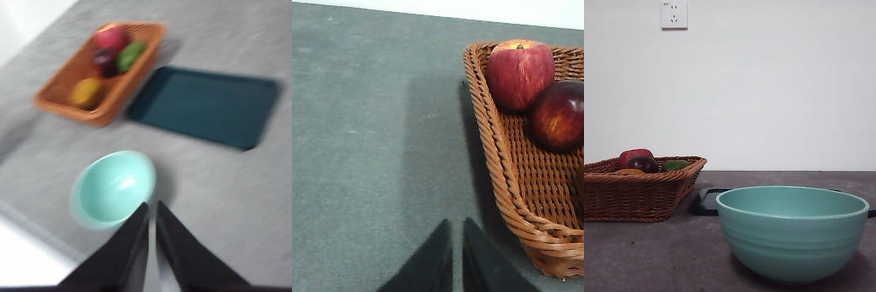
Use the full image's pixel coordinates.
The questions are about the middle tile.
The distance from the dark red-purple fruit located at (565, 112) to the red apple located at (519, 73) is 6.6 cm.
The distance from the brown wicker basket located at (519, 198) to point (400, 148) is 15.9 cm.
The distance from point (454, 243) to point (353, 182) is 9.7 cm.
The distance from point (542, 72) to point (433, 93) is 13.4 cm.
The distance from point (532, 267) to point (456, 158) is 12.3 cm.
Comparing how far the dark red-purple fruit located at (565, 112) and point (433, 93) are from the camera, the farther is point (433, 93).
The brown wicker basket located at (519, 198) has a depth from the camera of 21.4 cm.
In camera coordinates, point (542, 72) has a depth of 36.3 cm.
